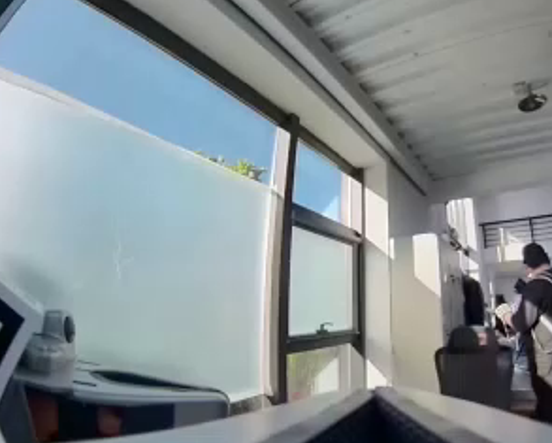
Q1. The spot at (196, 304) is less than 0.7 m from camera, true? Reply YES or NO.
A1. NO.

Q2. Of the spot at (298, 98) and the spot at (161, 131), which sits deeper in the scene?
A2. spot at (298, 98)

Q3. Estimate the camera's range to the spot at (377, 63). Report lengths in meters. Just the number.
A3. 1.72

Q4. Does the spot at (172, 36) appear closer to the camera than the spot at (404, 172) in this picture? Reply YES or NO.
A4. YES.

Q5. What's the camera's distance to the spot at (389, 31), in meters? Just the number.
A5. 1.47

